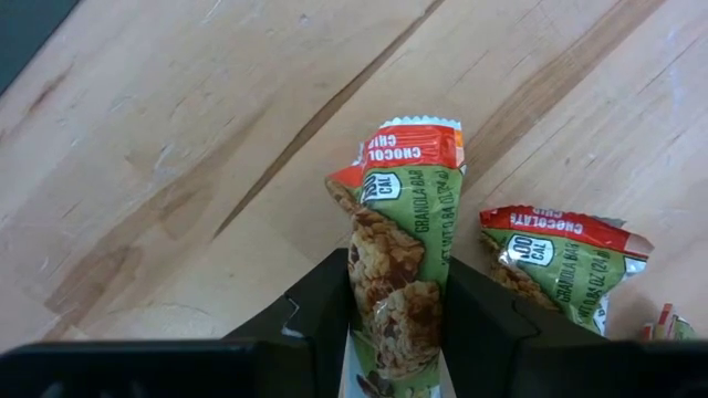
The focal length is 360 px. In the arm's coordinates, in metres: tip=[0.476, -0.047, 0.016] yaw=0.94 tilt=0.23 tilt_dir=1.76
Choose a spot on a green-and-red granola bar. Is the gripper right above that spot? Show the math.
Green-and-red granola bar: at (399, 265)
Going straight down, the gripper lands at: (390, 264)
Gap right in the image ≈ -0.004 m
Gap up in the image ≈ 0.009 m
Image right, in the arm's axes = (cos(yaw), sin(yaw)) = (cos(0.94), sin(0.94)) = (0.590, 0.808)
Image up, in the arm's axes = (-sin(yaw), cos(yaw)) = (-0.808, 0.590)
Move = gap right · image right + gap up · image up = -0.004 · (0.590, 0.808) + 0.009 · (-0.808, 0.590) = (-0.010, 0.002) m
New position = tip + move = (0.476, -0.047) + (-0.010, 0.002) = (0.466, -0.045) m
Length of the move = √((-0.010)² + 0.002²) = 0.010 m
Lined up (within 0.02 m)? 0.010 < 0.02, so yes
